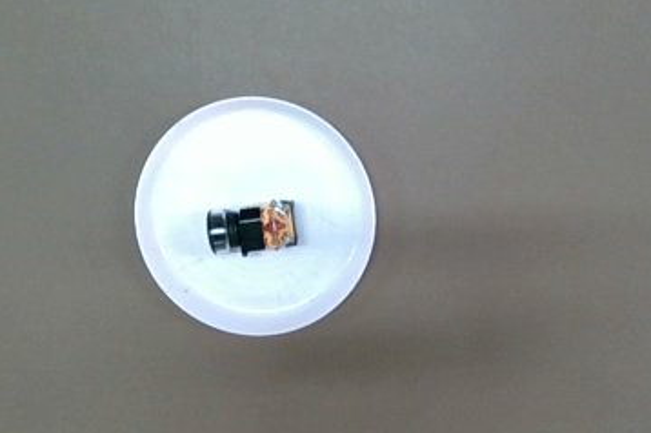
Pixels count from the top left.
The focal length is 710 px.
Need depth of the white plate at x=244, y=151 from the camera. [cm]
around 53.7 cm

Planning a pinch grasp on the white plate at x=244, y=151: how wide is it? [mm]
around 184 mm

